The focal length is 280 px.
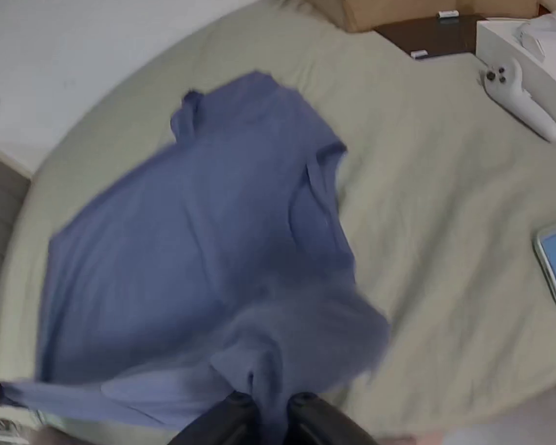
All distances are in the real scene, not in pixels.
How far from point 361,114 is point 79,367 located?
1.817ft

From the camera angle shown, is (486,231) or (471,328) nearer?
(471,328)

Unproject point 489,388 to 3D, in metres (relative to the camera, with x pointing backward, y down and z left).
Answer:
(-0.151, 0.124, -0.174)

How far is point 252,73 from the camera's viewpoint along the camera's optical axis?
474 millimetres

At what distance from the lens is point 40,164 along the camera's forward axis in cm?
109.7

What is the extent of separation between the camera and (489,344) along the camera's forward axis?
16.8 cm

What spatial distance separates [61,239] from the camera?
0.503 m

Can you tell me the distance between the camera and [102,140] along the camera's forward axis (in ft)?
2.211

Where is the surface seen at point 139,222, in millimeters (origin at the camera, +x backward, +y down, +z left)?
(-399, -5, 216)

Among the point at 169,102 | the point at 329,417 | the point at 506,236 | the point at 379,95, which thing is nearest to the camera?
the point at 329,417

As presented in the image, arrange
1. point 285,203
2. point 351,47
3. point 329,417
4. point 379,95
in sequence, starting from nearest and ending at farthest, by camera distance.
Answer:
1. point 329,417
2. point 285,203
3. point 379,95
4. point 351,47

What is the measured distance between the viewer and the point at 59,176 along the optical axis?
29.79 inches

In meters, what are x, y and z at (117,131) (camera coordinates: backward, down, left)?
(-0.648, -0.262, 0.425)

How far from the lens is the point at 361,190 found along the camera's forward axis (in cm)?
28.1

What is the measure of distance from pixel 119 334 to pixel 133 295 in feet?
0.191

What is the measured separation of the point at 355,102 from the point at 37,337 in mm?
740

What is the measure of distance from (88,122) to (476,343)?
124.2 centimetres

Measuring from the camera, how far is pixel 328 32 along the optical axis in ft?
1.595

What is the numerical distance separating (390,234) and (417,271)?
1.72 inches

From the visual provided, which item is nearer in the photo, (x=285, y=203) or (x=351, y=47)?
(x=285, y=203)

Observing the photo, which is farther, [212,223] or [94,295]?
[94,295]

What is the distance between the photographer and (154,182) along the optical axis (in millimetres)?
429

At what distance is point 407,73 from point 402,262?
0.295 metres
